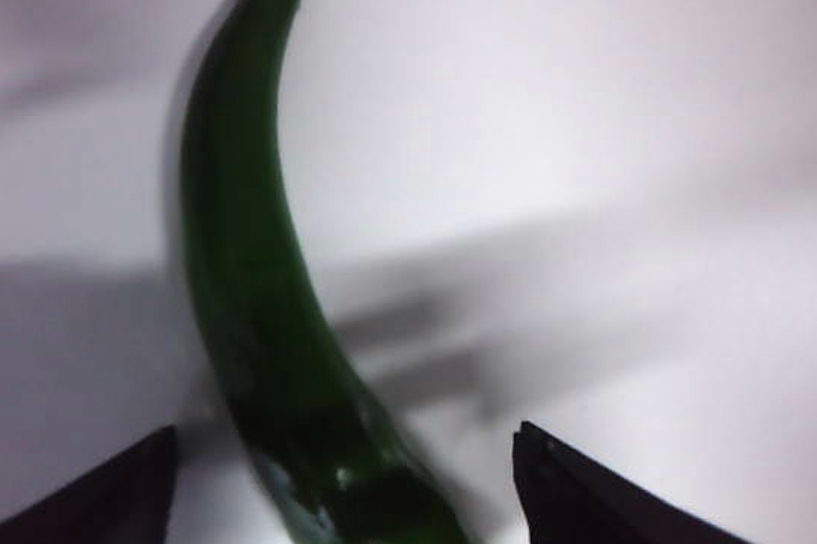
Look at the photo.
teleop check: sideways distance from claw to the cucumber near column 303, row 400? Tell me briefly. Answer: Approximately 0.7 centimetres left.
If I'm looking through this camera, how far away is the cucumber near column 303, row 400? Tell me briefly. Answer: Somewhere near 12.0 centimetres.
